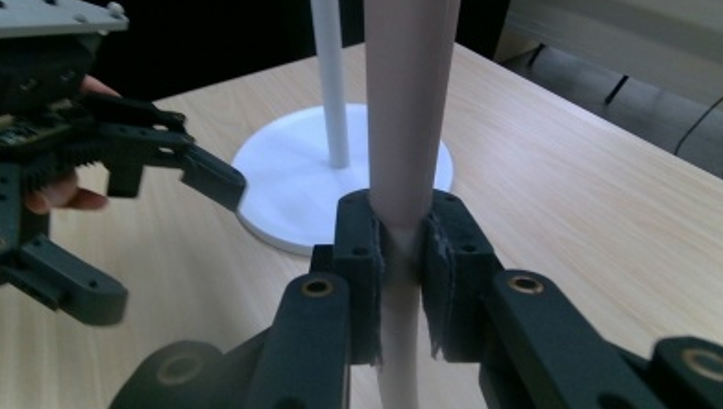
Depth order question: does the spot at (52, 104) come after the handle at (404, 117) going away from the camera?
yep
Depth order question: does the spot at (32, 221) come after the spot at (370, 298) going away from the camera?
yep
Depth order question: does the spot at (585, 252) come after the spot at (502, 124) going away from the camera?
nope
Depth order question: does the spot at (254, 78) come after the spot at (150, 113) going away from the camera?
yep
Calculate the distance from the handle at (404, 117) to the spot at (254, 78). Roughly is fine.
20 in
